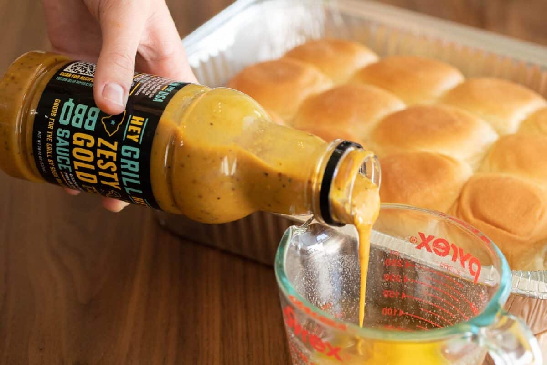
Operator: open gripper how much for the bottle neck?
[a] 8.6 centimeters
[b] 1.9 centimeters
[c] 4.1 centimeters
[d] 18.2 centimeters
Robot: c
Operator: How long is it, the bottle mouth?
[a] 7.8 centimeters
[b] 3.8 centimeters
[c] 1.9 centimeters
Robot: b
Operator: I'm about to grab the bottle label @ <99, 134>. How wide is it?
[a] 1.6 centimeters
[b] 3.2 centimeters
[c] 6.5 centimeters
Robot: c
